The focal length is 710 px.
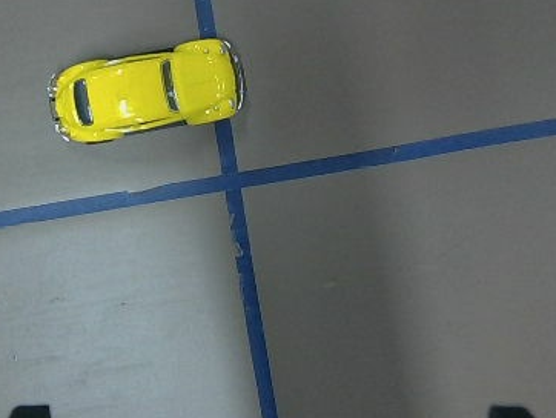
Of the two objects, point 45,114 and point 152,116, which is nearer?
point 152,116

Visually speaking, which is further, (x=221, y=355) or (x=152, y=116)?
(x=221, y=355)

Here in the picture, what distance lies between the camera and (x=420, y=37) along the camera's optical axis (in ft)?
1.408

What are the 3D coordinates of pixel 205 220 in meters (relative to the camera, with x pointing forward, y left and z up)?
(0.434, 0.045, -0.007)

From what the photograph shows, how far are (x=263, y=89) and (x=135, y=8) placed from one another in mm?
90

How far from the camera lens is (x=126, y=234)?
430 millimetres

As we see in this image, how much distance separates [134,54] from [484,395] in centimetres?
30.3

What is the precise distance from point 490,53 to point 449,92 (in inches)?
1.33

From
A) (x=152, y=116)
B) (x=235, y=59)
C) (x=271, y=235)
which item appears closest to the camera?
(x=152, y=116)

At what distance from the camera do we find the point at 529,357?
46.8 centimetres

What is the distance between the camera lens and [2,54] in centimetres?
40.6

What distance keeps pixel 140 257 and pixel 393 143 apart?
16.9 cm

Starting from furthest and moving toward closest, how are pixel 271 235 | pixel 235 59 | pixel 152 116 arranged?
pixel 271 235 > pixel 235 59 > pixel 152 116

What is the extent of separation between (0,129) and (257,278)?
18.0 cm

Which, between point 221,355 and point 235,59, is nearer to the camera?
point 235,59

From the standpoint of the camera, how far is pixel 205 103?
1.297ft

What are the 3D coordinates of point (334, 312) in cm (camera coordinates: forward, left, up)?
(45.1, -3.4, -6.4)

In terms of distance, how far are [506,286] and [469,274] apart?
0.080 feet

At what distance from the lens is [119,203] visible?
42.7 cm

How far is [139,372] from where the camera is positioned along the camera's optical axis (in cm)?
44.5

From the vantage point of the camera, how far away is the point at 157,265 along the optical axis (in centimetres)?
43.5

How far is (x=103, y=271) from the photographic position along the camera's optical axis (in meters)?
0.432

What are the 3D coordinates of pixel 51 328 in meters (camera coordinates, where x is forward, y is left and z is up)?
(0.435, 0.140, -0.074)
